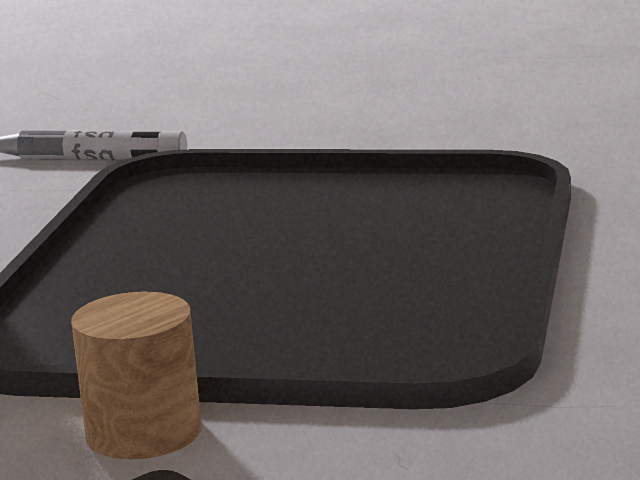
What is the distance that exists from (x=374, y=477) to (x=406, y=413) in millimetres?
56

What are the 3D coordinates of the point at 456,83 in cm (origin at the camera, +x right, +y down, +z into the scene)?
(9.4, -10.8, 118.9)

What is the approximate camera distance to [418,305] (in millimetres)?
820

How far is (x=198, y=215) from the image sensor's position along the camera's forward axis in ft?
3.144

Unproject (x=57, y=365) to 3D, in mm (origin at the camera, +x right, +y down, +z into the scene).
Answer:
(-116, 55, 758)

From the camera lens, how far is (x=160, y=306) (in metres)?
0.707

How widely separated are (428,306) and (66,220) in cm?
23.1

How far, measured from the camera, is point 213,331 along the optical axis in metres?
0.806

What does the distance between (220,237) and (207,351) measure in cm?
14.8

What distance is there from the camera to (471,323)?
2.613ft

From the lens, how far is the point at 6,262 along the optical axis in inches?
36.07

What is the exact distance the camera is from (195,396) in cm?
70.8

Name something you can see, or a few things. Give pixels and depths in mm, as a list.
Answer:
- tray (307, 272): 868 mm

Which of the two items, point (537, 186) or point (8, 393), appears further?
point (537, 186)

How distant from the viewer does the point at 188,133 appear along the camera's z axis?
111.7cm

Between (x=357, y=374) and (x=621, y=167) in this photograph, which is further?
(x=621, y=167)

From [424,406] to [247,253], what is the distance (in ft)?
0.668

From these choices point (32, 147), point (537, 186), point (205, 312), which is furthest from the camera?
point (32, 147)
